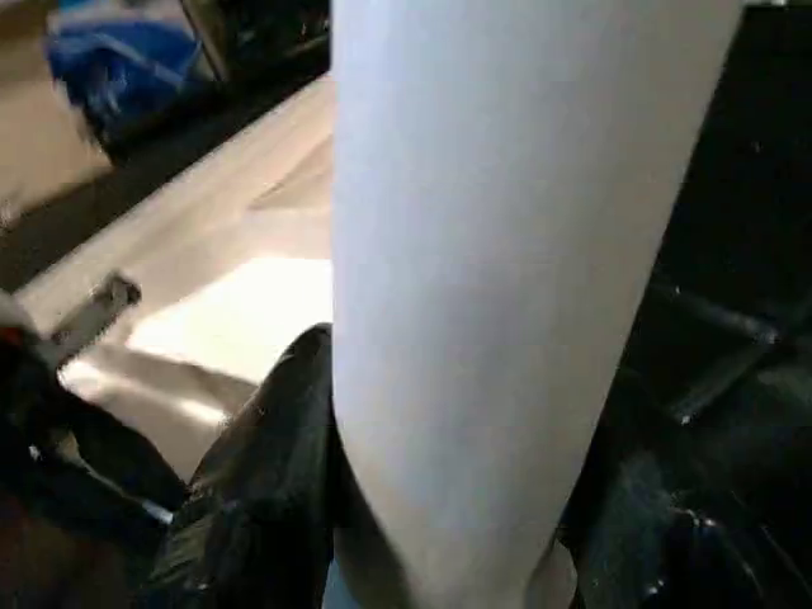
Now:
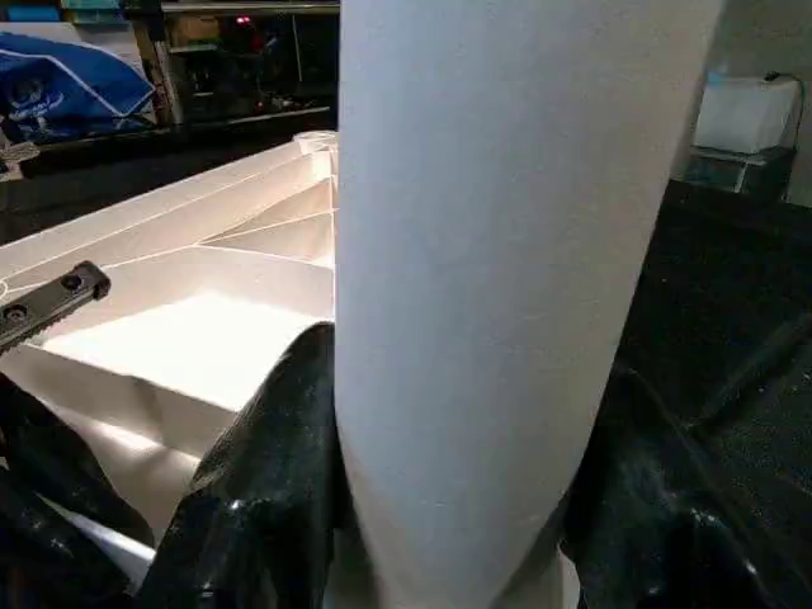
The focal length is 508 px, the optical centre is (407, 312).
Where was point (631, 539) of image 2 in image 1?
on the gripper
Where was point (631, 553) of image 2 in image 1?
on the gripper
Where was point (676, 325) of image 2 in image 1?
[774, 231]
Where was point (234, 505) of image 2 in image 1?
on the gripper
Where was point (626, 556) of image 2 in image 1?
on the gripper
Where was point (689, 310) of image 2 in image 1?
[794, 207]
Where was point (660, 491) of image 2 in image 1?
on the gripper
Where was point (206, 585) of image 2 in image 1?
on the gripper
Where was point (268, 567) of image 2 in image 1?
on the gripper
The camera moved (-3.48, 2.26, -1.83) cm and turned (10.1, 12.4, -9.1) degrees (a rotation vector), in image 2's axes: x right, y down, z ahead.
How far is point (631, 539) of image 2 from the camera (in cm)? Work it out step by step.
Match in image 1: it moves with the camera, so can't triangulate
Depth ≈ 6.1 cm
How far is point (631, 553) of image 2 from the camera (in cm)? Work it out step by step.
Match in image 1: it moves with the camera, so can't triangulate
Depth ≈ 6.1 cm
